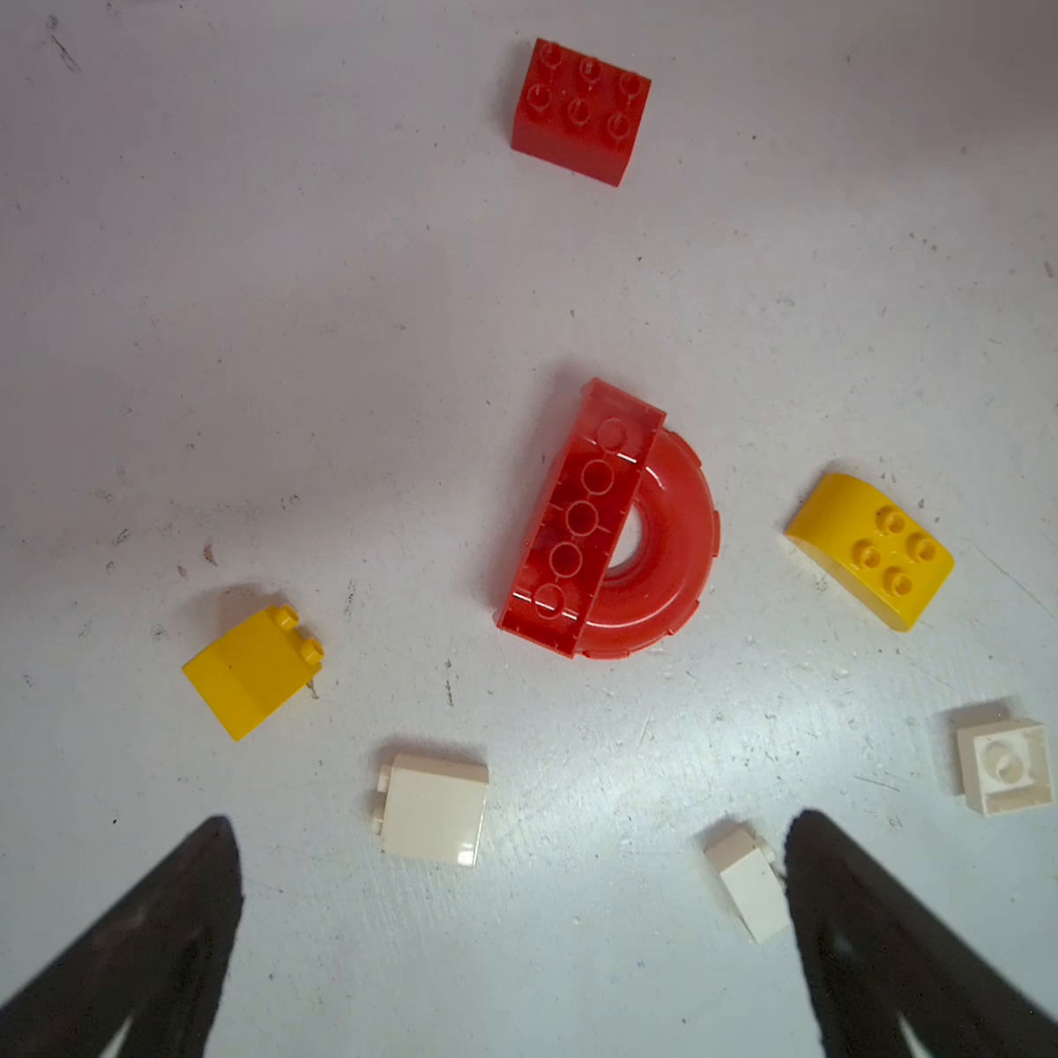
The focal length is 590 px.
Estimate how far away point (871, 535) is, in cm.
23.4
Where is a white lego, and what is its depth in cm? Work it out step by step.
Pixel: (427, 821)
Endpoints: (381, 801), (481, 817)
Size in pixels = √((481 - 381)² + (817 - 801)²) = 101 px
Real size ≈ 3.9 cm
Depth = focal length · real size / size in pixels = 590 · 3.9 / 101 = 22.8 cm
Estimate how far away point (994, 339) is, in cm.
25.6
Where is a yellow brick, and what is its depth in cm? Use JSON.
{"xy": [874, 548], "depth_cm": 23.0}
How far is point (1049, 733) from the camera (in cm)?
25.6
